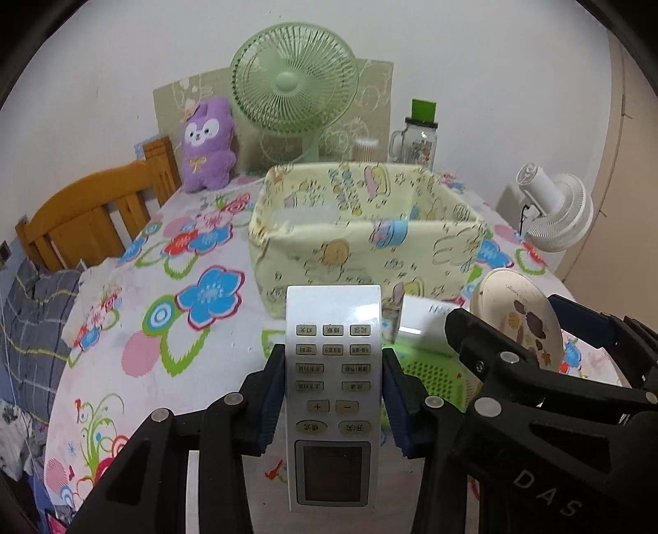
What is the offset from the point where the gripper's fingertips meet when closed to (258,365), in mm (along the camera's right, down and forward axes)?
(-63, 32, 73)

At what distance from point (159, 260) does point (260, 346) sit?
0.238 meters

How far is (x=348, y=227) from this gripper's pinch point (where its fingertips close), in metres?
0.087

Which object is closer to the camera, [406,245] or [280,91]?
[406,245]

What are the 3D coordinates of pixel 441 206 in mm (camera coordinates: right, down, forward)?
(120, -89, 247)

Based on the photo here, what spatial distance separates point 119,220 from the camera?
572mm

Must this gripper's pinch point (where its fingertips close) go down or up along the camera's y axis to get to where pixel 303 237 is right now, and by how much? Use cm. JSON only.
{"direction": "up", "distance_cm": 6.8}

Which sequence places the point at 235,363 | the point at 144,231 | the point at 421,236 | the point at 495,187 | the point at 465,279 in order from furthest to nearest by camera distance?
the point at 495,187 → the point at 144,231 → the point at 465,279 → the point at 235,363 → the point at 421,236

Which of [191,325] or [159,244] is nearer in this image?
[191,325]

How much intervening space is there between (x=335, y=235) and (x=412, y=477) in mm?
182

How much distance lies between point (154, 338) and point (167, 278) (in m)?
0.098

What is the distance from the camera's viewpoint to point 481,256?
313 mm

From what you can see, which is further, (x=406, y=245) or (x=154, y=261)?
(x=154, y=261)

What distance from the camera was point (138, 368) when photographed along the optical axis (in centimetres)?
19.1

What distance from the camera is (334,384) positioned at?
0.337ft

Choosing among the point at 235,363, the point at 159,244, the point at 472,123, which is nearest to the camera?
the point at 235,363

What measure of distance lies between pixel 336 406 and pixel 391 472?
0.098 m

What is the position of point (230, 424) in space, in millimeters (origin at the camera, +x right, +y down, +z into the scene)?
(-29, 40, 62)

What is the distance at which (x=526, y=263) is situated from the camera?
1.001 feet

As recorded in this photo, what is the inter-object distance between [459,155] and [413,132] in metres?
0.273

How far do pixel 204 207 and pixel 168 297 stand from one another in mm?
242

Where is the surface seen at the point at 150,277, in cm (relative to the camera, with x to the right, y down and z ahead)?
(-25.2, -1.3, 28.6)

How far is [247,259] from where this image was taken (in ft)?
1.007

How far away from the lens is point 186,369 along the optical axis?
7.72 inches

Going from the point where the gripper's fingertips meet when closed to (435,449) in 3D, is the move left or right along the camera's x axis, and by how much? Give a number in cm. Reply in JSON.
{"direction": "right", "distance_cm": 2.8}

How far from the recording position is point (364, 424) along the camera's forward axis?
0.094 metres

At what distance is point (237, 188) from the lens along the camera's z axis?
1.601ft
